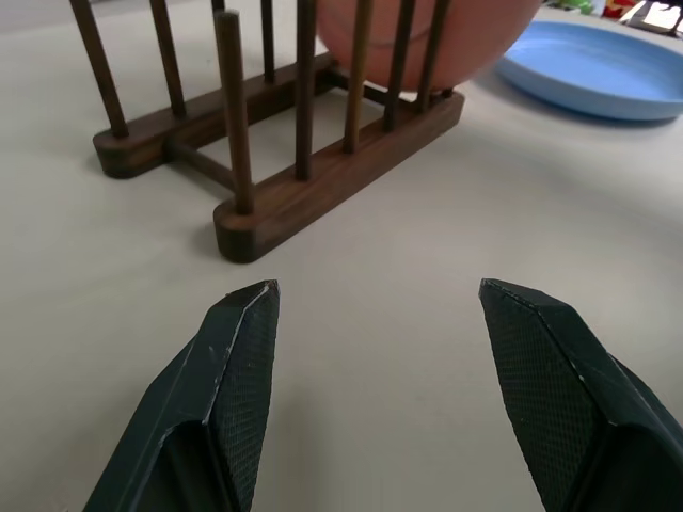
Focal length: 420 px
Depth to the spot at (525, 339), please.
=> Approximately 8.0 cm.
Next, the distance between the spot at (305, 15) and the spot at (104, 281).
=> I get 13.4 cm.
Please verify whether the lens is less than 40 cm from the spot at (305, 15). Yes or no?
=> Yes
